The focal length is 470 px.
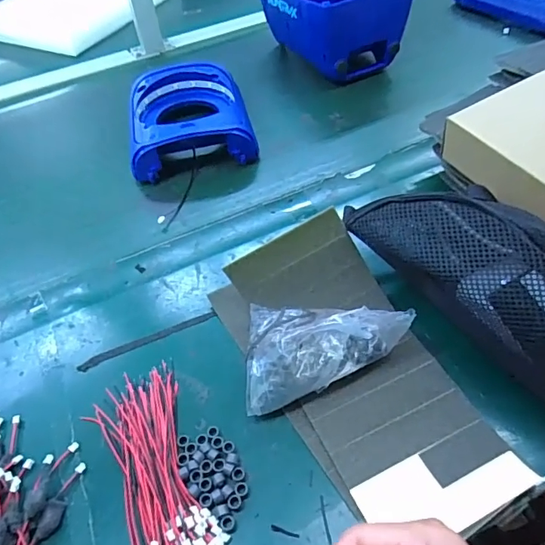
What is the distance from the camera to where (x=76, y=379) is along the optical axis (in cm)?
43.3

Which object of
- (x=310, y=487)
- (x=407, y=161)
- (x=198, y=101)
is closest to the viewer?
(x=310, y=487)

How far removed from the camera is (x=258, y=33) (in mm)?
870

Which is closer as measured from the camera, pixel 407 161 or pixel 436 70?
pixel 407 161

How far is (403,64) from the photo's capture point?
0.79m

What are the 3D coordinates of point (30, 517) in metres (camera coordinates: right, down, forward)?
(-0.180, 0.182, 0.340)

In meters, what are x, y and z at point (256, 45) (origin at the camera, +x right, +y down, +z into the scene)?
(-0.029, -0.409, 0.852)

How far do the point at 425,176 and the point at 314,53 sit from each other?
0.916 ft

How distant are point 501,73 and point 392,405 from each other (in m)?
0.45

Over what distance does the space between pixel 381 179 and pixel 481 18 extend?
0.48m

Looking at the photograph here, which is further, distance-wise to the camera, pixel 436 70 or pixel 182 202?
pixel 436 70

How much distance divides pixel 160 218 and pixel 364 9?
1.390 feet

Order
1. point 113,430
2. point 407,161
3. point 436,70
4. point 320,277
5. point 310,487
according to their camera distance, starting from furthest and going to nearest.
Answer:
point 436,70, point 407,161, point 320,277, point 113,430, point 310,487

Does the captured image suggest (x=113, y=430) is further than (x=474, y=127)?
No

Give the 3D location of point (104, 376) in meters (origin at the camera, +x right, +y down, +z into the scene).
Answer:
(-0.157, 0.097, 0.432)

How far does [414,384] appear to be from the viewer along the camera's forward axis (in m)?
0.39

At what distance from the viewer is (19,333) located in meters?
0.47

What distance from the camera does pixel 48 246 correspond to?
573 mm

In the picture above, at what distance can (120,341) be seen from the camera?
1.503 feet

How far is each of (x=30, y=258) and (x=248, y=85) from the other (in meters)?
0.45

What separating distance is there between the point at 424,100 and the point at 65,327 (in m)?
0.57

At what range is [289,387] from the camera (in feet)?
1.22

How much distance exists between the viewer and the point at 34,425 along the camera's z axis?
15.93 inches
